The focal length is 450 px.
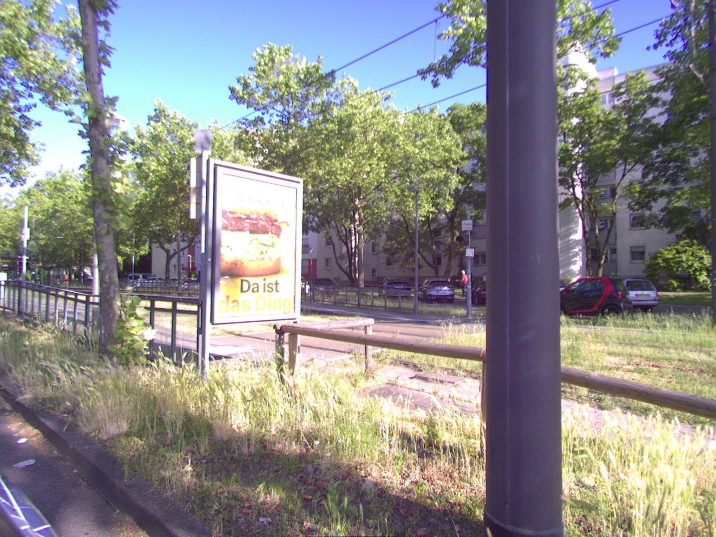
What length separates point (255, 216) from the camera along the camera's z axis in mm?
5742

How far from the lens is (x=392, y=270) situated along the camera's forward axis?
52.5 metres

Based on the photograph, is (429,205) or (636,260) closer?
(429,205)

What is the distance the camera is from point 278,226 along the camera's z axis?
6.02 meters

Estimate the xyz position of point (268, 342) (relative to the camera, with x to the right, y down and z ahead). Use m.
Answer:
(-1.95, 1.54, 9.67)

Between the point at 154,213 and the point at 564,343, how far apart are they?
108 feet

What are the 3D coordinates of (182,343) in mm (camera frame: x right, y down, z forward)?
(-3607, 1501, 9184)

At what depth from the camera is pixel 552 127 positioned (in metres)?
1.97

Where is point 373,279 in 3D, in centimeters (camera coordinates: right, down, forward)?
(184, 126, 5333)

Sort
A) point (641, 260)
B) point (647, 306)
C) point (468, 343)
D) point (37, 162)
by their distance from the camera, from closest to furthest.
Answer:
point (468, 343) → point (647, 306) → point (37, 162) → point (641, 260)

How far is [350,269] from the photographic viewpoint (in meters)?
44.2

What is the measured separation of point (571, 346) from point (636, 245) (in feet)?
117

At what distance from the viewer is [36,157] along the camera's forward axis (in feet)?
82.3

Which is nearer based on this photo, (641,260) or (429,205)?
(429,205)

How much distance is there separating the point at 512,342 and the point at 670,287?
3011 cm

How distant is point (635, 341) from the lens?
937 centimetres

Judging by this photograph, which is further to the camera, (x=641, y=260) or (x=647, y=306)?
(x=641, y=260)

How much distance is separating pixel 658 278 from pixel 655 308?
22111mm

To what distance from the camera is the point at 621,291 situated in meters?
15.2

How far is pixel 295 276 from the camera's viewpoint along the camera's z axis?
6185mm

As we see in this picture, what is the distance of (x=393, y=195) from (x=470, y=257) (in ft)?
60.9

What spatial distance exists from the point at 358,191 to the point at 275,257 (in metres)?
25.4

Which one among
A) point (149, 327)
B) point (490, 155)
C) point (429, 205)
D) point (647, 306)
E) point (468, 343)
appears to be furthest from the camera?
point (429, 205)
